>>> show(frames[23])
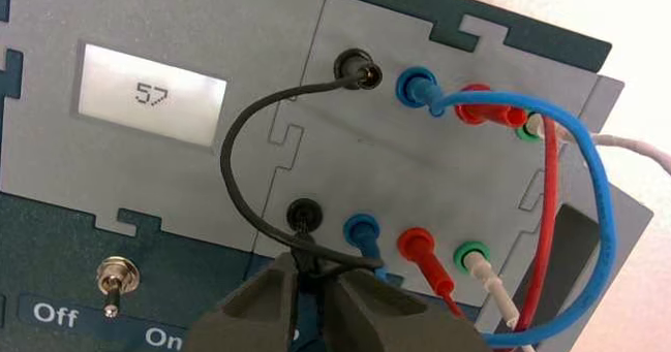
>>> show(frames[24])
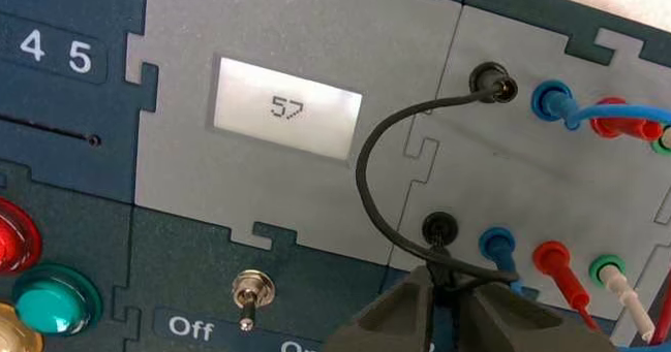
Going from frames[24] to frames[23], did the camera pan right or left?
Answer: right
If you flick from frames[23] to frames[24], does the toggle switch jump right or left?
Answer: right
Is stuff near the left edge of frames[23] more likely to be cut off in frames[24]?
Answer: no
